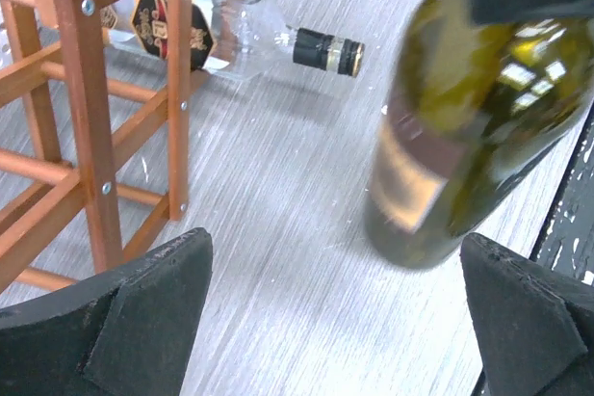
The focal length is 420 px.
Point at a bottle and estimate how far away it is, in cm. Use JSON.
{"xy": [490, 87], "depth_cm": 13.3}
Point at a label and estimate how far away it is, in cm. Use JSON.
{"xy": [419, 155], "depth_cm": 16.7}
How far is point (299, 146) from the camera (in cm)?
40.9
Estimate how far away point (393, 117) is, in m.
0.166
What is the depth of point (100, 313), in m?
0.082
